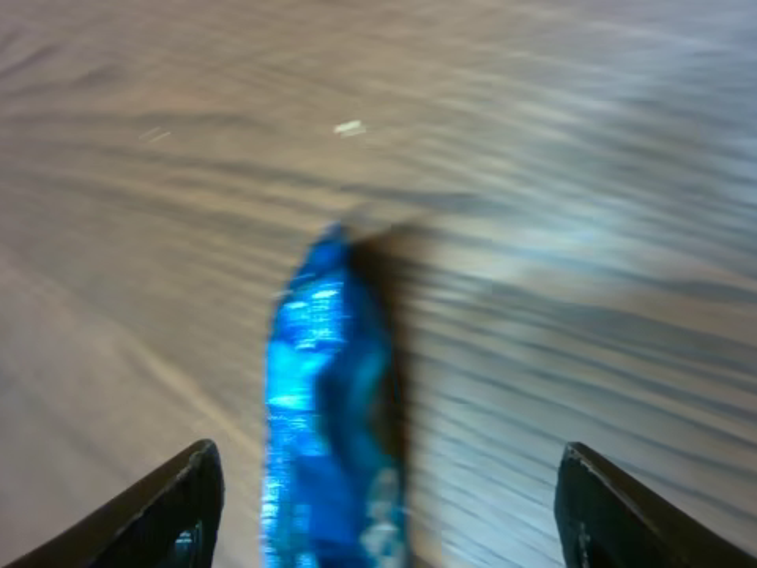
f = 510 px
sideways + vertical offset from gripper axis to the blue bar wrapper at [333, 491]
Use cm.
1.7 cm to the left / 5.6 cm down
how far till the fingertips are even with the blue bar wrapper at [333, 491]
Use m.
0.047 m
